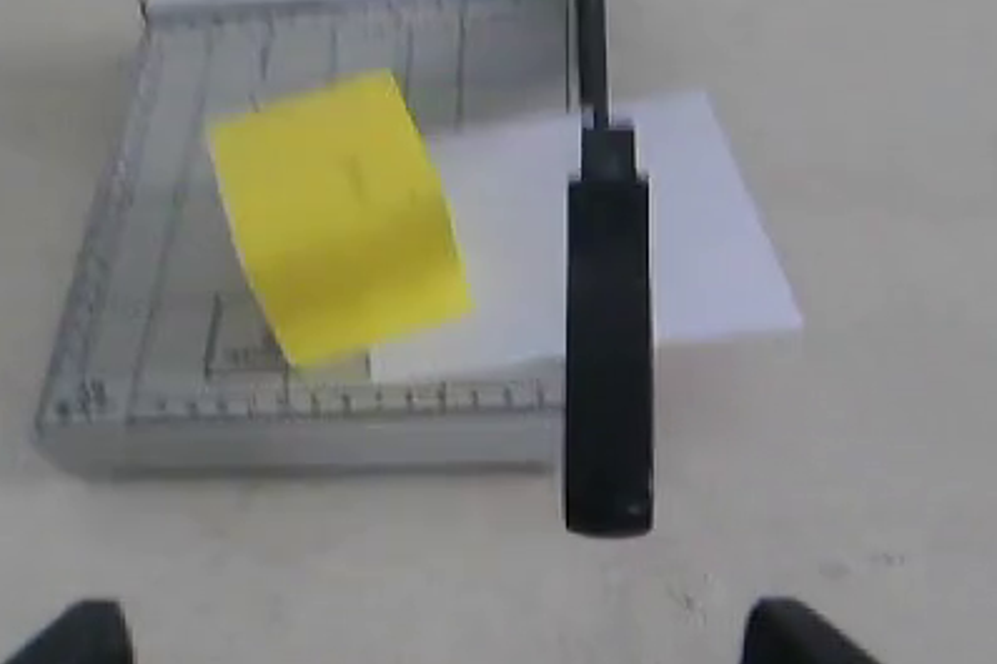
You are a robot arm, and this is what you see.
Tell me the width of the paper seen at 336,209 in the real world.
2.3 inches

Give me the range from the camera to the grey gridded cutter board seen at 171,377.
15.5 inches

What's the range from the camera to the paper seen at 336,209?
13.5 inches

